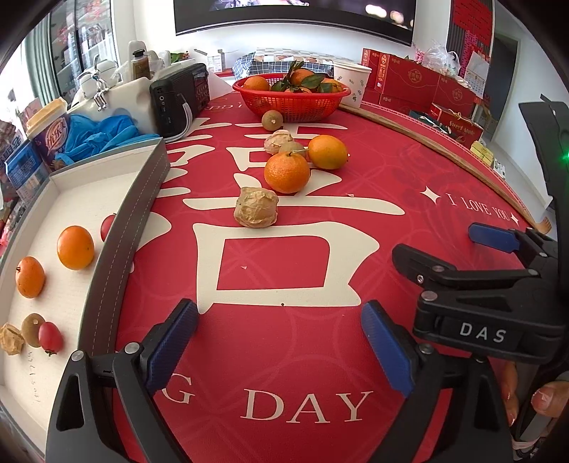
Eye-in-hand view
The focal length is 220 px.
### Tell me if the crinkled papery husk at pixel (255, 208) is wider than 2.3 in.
No

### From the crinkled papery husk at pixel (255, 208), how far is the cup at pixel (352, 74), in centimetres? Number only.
32.3

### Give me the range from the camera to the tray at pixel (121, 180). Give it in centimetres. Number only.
18.8

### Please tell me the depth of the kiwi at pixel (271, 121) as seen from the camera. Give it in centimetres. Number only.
22.9

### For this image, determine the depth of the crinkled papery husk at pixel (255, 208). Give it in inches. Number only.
5.3

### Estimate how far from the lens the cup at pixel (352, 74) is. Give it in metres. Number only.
0.270

